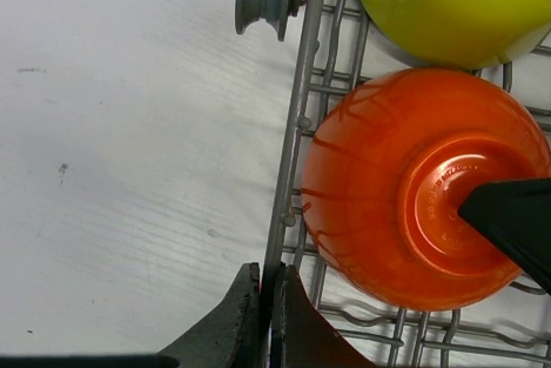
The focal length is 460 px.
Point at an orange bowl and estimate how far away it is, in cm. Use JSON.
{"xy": [421, 135], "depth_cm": 15.8}
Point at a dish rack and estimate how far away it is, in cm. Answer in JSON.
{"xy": [402, 338], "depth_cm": 23.4}
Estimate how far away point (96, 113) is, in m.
0.214
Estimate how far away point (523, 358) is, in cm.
23.9
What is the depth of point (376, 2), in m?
0.185
